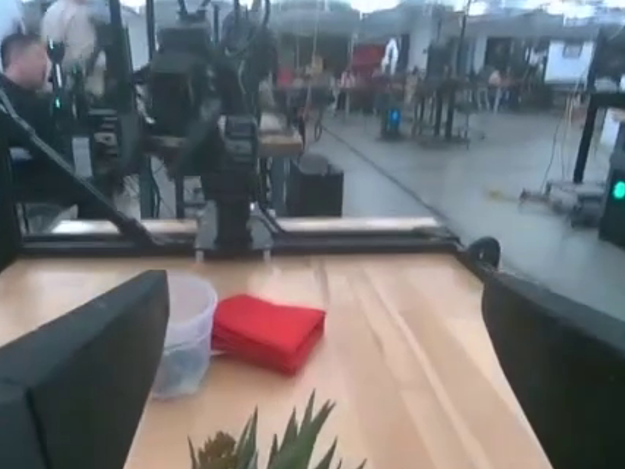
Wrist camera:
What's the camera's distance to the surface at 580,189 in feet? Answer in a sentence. I'd estimate 13.0 feet.
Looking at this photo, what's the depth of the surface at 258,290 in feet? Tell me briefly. About 2.2 feet.
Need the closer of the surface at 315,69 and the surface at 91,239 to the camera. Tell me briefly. Going with the surface at 91,239.
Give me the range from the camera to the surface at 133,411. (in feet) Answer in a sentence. It's 0.3 feet away.
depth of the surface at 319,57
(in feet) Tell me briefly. Estimated at 13.9 feet.
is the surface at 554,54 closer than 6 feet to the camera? No
